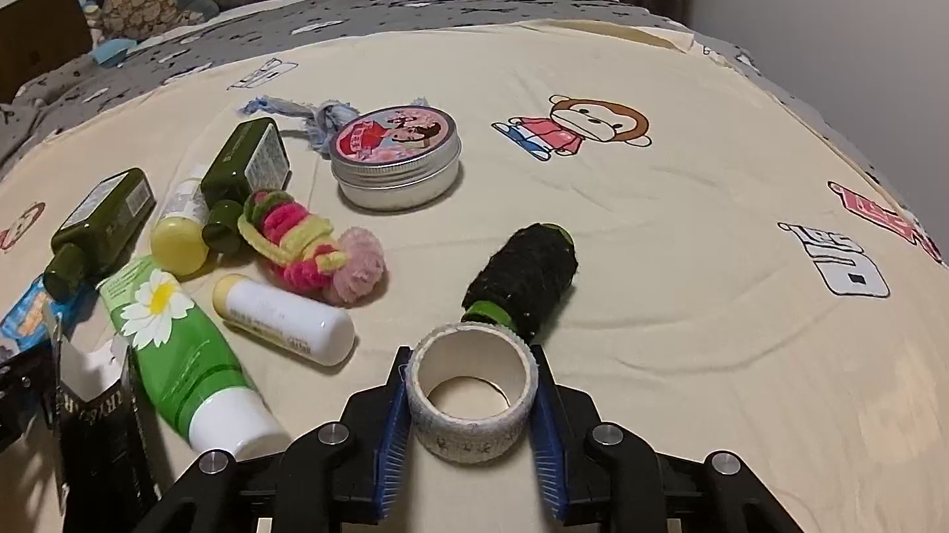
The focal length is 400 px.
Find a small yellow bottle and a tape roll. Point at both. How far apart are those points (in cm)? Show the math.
Small yellow bottle: at (177, 245), depth ≈ 15.3 cm
Tape roll: at (468, 349), depth ≈ 11.0 cm
Gap in the image plane ≈ 13.9 cm
Depth gap = 15.3 - 11.0 = 4.3 cm
Distance = sqrt(gap in the image plane^2 + depth gap^2) = sqrt(13.9^2 + 4.3^2) = 14.5 cm
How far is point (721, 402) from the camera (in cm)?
11.1
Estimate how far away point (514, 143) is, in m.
0.24
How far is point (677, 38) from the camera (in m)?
0.42
